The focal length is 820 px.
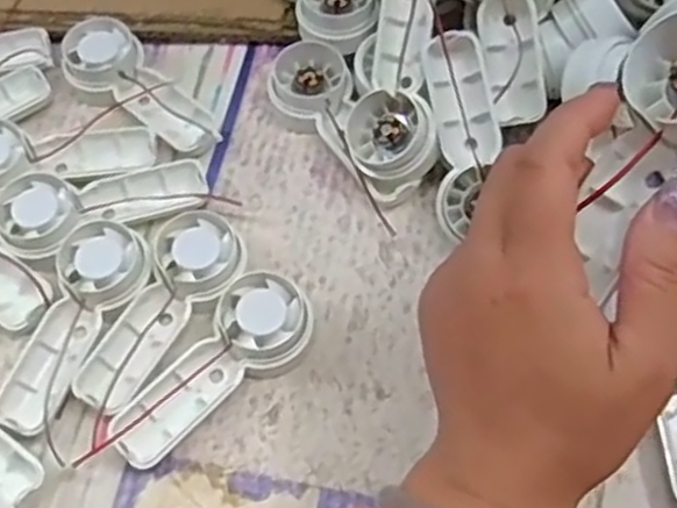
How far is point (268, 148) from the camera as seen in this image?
1.530 feet

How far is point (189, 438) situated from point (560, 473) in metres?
0.190

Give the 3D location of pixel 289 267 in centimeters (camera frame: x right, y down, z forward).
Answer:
(-2.6, 0.7, 43.1)

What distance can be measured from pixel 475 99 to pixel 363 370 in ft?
0.494

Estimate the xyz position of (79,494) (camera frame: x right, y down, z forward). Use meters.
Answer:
(-0.119, 0.110, 0.377)

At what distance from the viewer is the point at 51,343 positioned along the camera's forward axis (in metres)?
0.402

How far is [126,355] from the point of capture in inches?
15.77

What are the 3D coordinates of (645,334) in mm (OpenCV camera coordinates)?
(93, 24, 256)

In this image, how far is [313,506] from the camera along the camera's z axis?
1.230 feet

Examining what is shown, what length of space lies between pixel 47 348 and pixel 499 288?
241 millimetres

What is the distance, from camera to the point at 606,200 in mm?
291

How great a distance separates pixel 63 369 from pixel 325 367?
0.127 metres

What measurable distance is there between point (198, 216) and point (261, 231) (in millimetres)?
38

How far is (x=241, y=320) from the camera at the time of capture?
0.392 m

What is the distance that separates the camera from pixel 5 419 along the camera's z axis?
1.250 ft

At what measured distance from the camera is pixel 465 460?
0.278 metres

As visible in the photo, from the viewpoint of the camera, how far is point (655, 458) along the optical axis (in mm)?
379

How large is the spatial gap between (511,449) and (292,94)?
0.844 feet
